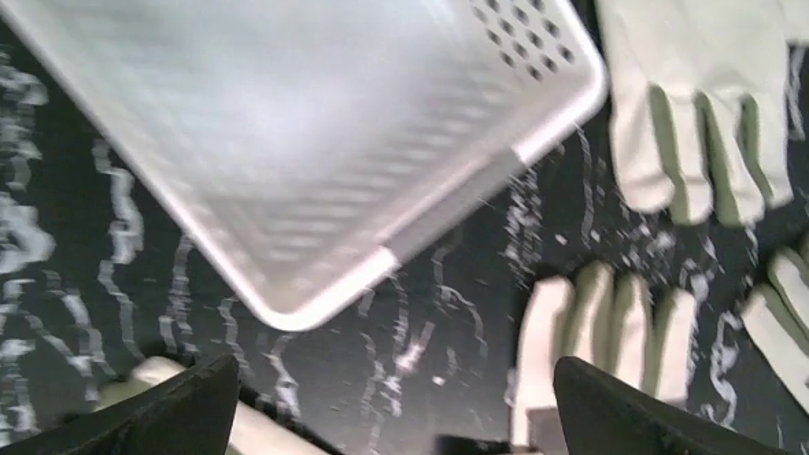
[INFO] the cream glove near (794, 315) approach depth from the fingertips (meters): 0.17
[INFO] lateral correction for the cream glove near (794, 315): right
